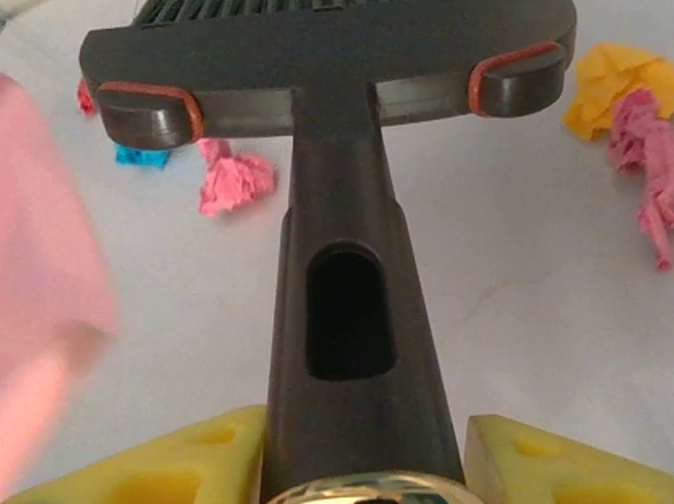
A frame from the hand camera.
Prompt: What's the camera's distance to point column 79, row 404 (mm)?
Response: 407

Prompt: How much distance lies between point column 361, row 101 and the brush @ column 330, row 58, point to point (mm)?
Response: 26

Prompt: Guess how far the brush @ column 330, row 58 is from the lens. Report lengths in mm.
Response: 153

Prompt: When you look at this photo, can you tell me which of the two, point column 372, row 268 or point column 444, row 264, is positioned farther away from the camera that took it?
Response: point column 444, row 264

